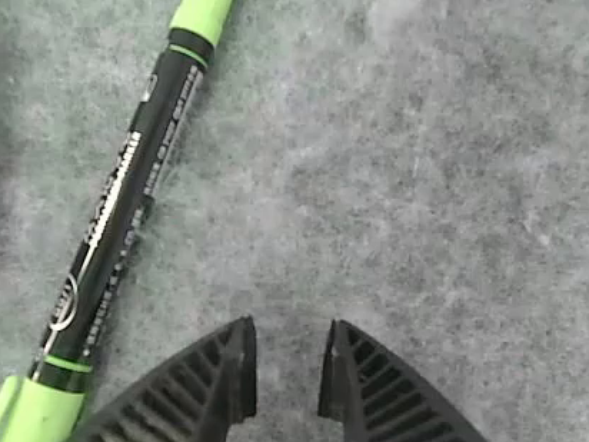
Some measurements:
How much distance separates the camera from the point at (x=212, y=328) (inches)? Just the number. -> 5.6
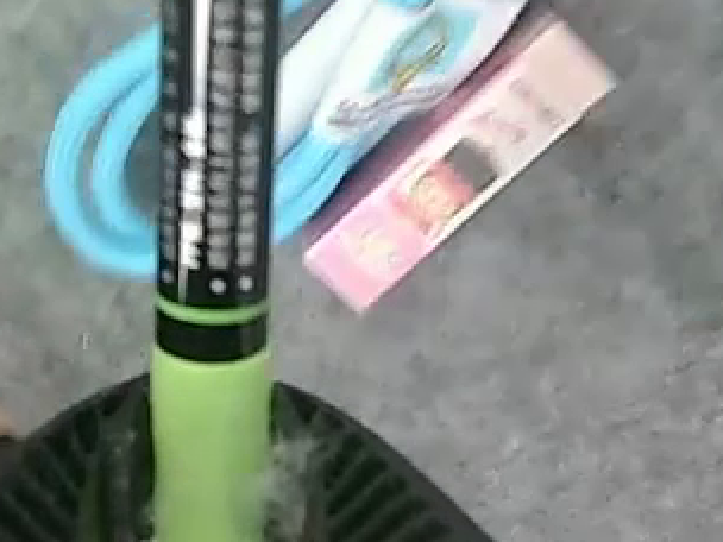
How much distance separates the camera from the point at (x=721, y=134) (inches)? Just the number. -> 8.0
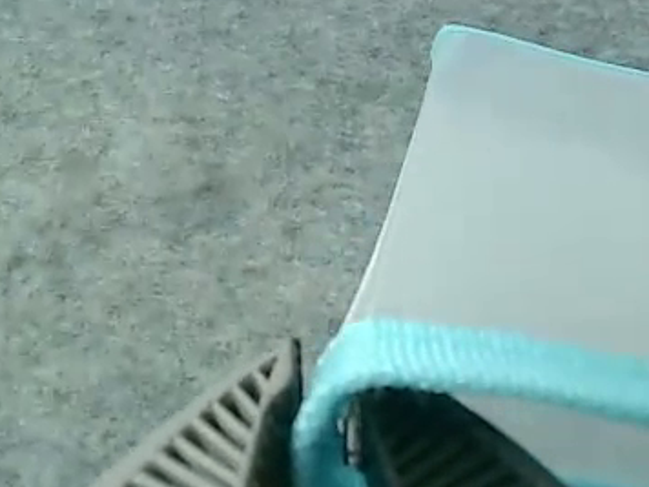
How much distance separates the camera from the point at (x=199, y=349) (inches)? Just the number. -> 9.1
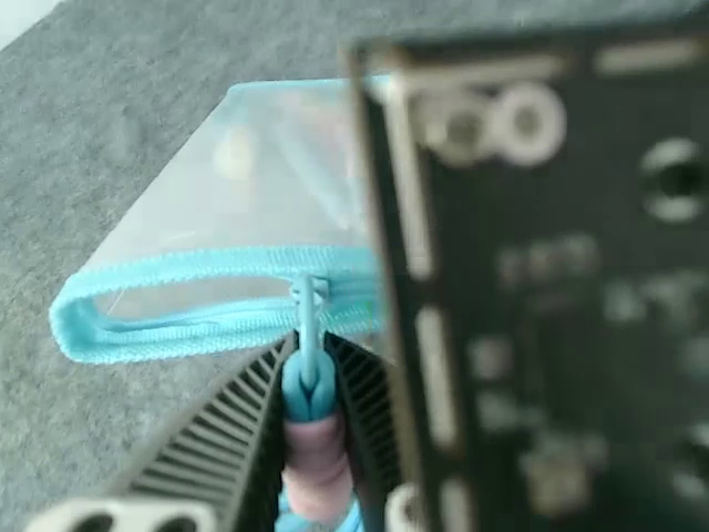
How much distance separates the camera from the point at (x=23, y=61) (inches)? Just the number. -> 14.6
